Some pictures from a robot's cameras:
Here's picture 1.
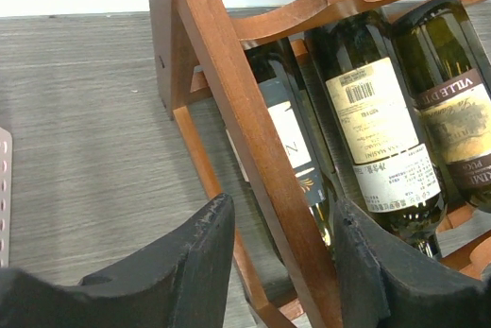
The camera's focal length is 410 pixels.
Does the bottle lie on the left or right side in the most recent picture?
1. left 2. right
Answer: 2
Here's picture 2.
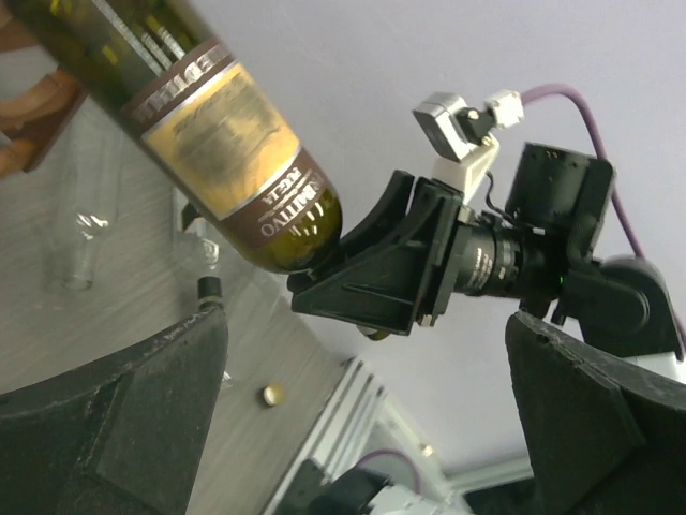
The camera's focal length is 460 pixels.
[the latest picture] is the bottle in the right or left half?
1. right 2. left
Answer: 2
